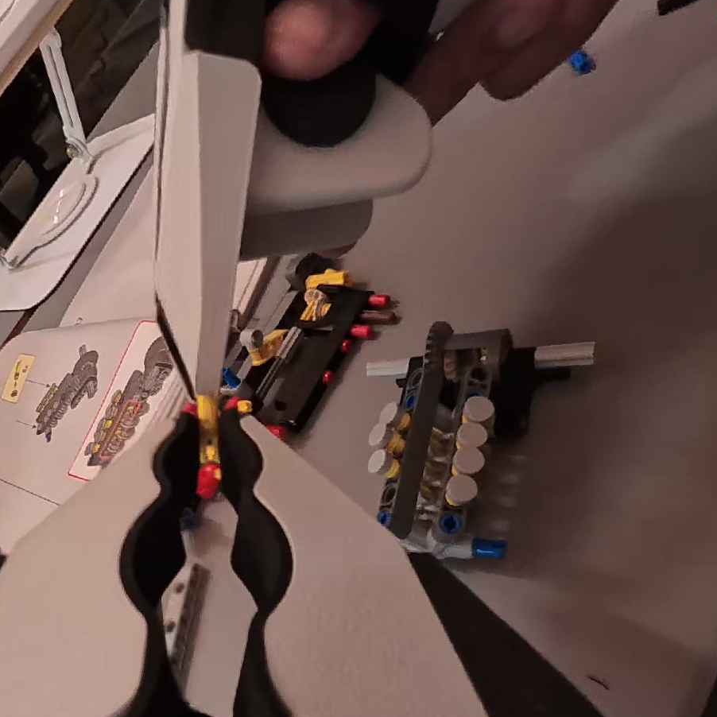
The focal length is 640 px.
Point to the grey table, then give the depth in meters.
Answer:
(650,272), 0.240 meters

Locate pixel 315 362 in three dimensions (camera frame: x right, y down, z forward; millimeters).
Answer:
(-22, 3, 278)

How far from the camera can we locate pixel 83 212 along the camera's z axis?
0.57 m

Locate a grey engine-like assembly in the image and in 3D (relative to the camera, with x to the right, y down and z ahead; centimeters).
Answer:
[455,446], at (2.6, 2.7, 19.9)

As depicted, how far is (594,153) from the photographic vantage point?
29.2 cm

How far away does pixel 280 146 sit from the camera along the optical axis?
0.15 meters

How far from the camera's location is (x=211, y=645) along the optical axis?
0.702 feet

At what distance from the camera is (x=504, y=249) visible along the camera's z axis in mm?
280

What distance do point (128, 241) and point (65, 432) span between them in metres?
0.18

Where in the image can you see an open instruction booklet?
(63,405)

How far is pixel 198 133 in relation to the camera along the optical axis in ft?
0.43

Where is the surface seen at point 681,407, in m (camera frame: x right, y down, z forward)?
(0.085, 0.017, 0.203)

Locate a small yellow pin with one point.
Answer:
(207,414)

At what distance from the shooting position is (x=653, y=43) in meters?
0.32

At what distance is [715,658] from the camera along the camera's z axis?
0.16 m
